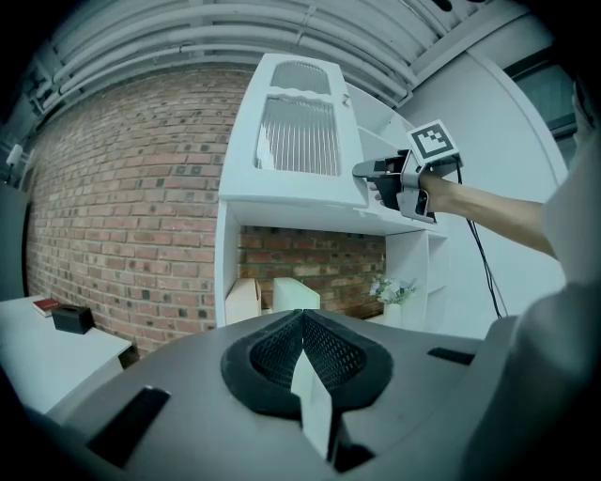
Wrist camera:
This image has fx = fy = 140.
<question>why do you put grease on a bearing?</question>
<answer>Grease cuts friction and wear between the moving parts.</answer>
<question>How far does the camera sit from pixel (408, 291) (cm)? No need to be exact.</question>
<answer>46 centimeters</answer>
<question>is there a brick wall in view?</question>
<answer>Yes, there's a brick wall behind the white cabinet.</answer>
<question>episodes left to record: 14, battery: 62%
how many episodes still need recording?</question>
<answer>There are 14 episodes left to record.</answer>
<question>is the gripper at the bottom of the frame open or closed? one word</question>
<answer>Closed</answer>
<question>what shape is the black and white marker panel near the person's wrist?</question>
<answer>It's roughly square.</answer>
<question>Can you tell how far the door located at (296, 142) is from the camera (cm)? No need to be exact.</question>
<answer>29 centimeters</answer>
